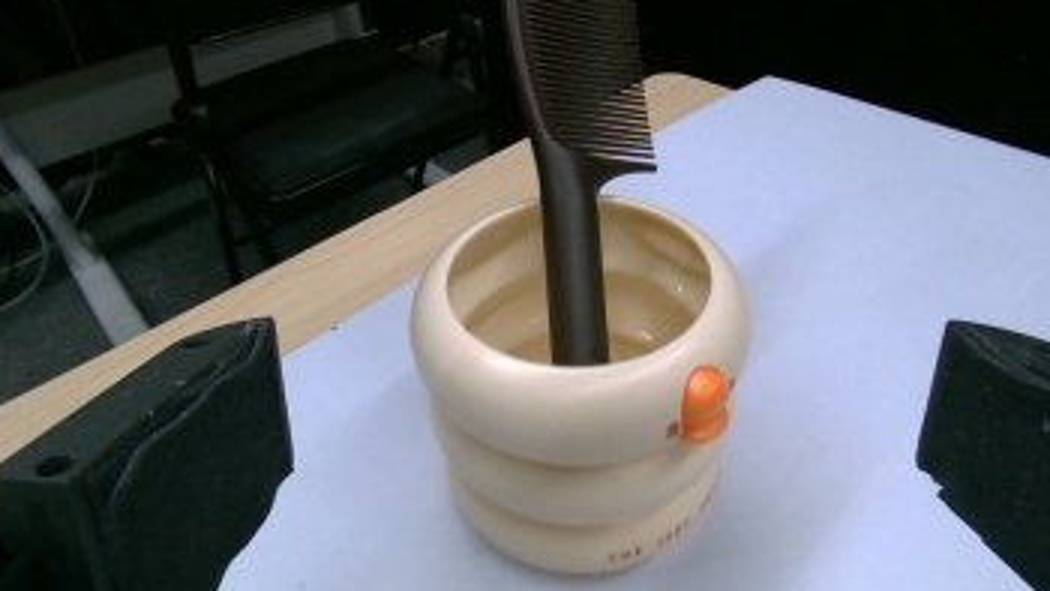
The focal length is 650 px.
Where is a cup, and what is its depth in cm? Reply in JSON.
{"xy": [583, 430], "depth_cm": 16.8}
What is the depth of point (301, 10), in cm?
79.8
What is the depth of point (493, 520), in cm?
21.6
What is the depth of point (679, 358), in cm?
16.7
